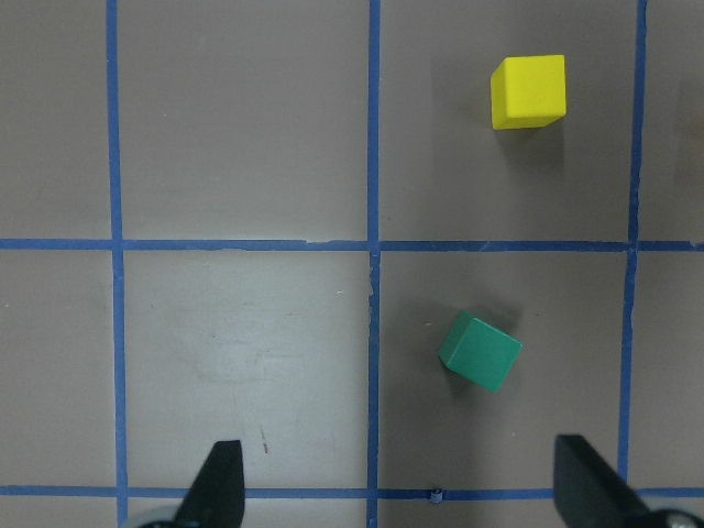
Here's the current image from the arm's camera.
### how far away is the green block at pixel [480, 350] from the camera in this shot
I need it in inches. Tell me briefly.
It's roughly 16.9 inches from the lens.

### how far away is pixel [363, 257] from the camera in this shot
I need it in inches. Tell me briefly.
It's roughly 18.7 inches from the lens.

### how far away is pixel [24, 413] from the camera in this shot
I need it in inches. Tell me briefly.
It's roughly 19.0 inches from the lens.

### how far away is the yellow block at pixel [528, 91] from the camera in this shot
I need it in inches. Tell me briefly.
It's roughly 16.5 inches from the lens.

